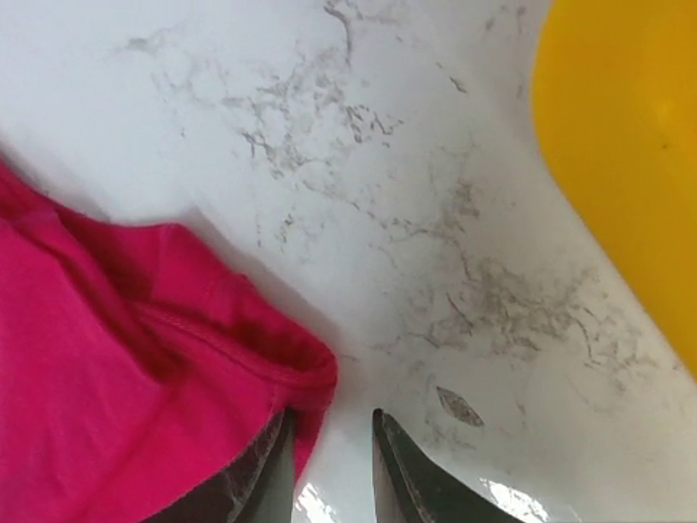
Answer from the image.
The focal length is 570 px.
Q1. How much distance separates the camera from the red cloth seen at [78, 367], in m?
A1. 0.178

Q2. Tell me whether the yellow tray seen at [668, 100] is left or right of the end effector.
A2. right

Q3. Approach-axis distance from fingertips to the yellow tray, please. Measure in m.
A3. 0.024

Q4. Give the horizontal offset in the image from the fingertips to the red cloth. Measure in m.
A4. left: 0.080

